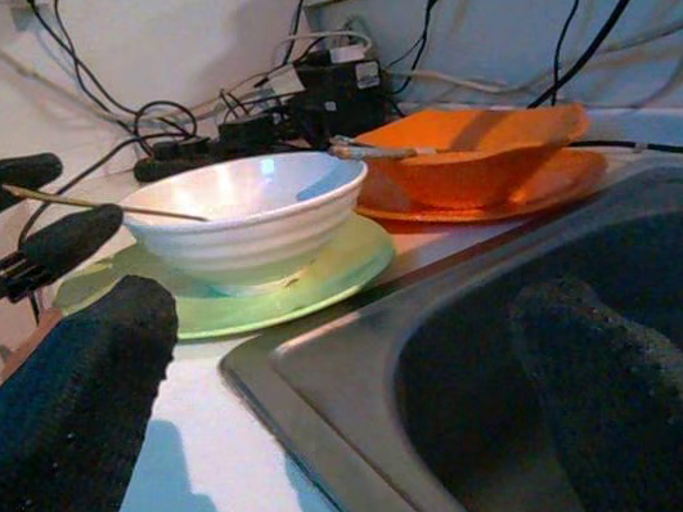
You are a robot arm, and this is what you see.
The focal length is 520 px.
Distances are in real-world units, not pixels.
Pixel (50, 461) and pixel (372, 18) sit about 817 mm from each other.
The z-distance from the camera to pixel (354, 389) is 236 mm.
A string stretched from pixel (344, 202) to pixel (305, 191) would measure 98 mm.
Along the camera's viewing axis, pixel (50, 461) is 60 mm out.
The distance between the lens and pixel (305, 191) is 384 mm.
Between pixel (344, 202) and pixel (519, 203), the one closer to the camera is pixel (344, 202).
